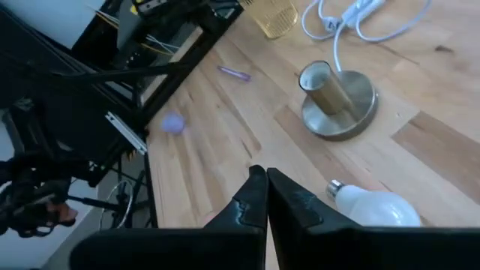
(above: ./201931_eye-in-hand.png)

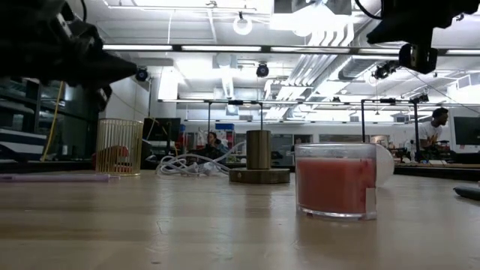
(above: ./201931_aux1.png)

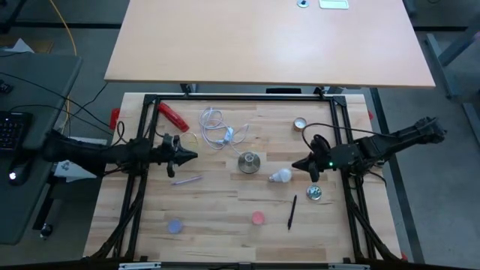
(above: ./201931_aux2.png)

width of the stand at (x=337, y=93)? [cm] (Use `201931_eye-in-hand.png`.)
8.7
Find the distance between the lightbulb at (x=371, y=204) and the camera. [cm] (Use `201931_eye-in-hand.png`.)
22.4
